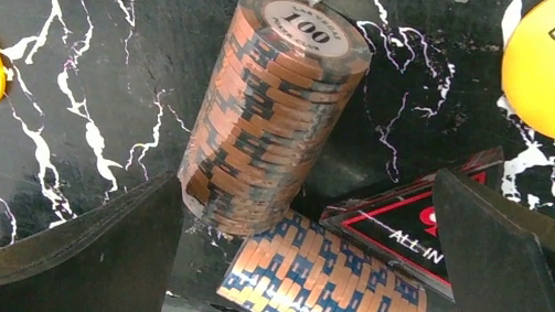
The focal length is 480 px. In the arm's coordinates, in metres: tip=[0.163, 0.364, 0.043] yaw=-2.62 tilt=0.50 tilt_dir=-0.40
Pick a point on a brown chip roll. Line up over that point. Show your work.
Brown chip roll: pixel (271, 108)
Going straight down, the gripper lands at: (309, 179)
Gap right in the image: about -0.006 m
Gap up in the image: about 0.030 m
Image right, in the arm's axes = (cos(yaw), sin(yaw)) = (cos(-2.62), sin(-2.62)) = (-0.867, -0.498)
Image up, in the arm's axes = (-sin(yaw), cos(yaw)) = (0.498, -0.867)
Move = gap right * image right + gap up * image up = -0.006 * (-0.867, -0.498) + 0.030 * (0.498, -0.867) = (0.020, -0.023) m
New position = tip + move = (0.163, 0.364) + (0.020, -0.023) = (0.183, 0.341) m
Distance to move = sqrt(0.020^2 + (-0.023)^2) = 0.030 m
Lined up to begin with (within 0.02 m)? 0.030 >= 0.02, so no
